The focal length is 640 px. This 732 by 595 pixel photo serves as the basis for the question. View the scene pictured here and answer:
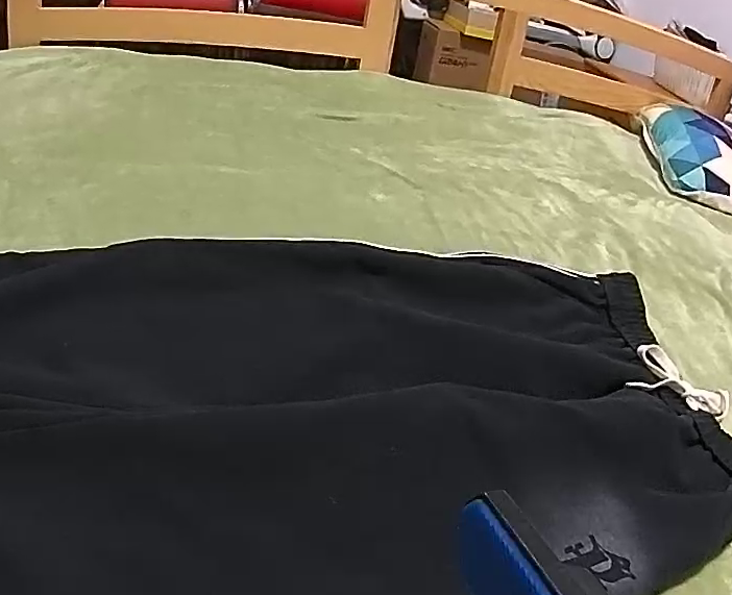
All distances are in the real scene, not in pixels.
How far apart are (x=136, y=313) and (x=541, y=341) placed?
1.154ft

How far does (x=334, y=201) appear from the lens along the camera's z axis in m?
0.766

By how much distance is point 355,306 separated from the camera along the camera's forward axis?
566 millimetres

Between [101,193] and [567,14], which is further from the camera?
[567,14]

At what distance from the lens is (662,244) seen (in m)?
0.913

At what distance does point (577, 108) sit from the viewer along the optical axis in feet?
4.347

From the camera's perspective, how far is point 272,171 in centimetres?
79.7

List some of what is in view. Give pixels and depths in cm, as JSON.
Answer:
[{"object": "green blanket", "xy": [211, 134], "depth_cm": 84.4}]

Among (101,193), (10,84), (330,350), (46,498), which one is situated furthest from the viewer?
(10,84)

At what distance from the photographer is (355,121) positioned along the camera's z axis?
980 millimetres

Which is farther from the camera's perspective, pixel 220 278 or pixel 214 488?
pixel 220 278

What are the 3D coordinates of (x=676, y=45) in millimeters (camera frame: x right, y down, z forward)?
(731, -549, 1251)

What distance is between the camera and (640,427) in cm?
50.0

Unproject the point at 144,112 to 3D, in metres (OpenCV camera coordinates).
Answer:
(-0.309, -0.272, 0.860)

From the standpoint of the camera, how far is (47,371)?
0.420 metres

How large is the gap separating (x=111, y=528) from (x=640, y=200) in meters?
0.990

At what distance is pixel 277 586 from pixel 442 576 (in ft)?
0.340

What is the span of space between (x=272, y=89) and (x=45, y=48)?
16.35 inches
